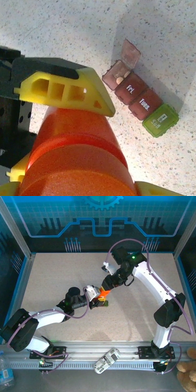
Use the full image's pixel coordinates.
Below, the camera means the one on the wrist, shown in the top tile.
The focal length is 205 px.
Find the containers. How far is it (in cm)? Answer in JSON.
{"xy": [140, 102], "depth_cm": 27.2}
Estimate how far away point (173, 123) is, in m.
0.256
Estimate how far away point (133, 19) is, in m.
0.288
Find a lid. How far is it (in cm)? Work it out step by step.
Pixel: (131, 53)
Edge pixels: (122, 46), (136, 62)
Span in the image = √((136 − 122)² + (62 − 46)²) = 21 px
Real span ≈ 2.8 cm
Depth = focal length × real span / span in the image = 205 × 2.8 / 21 = 27.3 cm
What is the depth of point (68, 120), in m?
0.110
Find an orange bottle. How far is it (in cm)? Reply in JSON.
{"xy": [75, 147], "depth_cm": 8.5}
